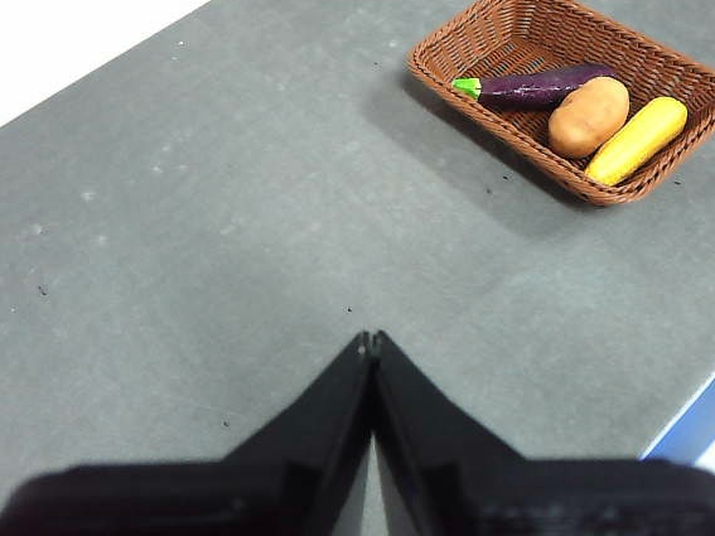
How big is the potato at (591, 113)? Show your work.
True size ≈ 9.2 cm
Opposite edges: (551, 148), (623, 86)
Size in pixels = √((623 − 551)² + (148 − 86)²) = 95 px
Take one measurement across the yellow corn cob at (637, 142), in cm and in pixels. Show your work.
True size ≈ 3.8 cm
Opposite edges: (623, 127), (651, 156)
Size in pixels = √((651 − 623)² + (156 − 127)²) = 40 px
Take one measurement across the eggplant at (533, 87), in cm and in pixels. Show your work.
True size ≈ 3.5 cm
Opposite edges: (532, 74), (536, 108)
Size in pixels = √((536 − 532)² + (108 − 74)²) = 34 px
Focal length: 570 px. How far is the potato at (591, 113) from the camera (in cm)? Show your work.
Depth = focal length × true size ÷ size in pixels = 570 × 9.2 ÷ 95 = 55.2 cm
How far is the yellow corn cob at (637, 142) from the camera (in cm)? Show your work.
Depth = focal length × true size ÷ size in pixels = 570 × 3.8 ÷ 40 = 54.1 cm
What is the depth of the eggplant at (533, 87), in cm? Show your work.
Depth = focal length × true size ÷ size in pixels = 570 × 3.5 ÷ 34 = 58.7 cm
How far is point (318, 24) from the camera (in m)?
0.776
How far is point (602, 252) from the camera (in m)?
0.537
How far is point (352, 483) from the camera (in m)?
0.105
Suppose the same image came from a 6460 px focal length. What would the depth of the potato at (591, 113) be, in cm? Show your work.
Depth = focal length × true size ÷ size in pixels = 6460 × 9.2 ÷ 95 = 625.6 cm
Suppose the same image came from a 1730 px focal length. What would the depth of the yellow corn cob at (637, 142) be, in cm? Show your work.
Depth = focal length × true size ÷ size in pixels = 1730 × 3.8 ÷ 40 = 164.3 cm
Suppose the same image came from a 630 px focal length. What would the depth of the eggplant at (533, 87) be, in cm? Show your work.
Depth = focal length × true size ÷ size in pixels = 630 × 3.5 ÷ 34 = 64.9 cm
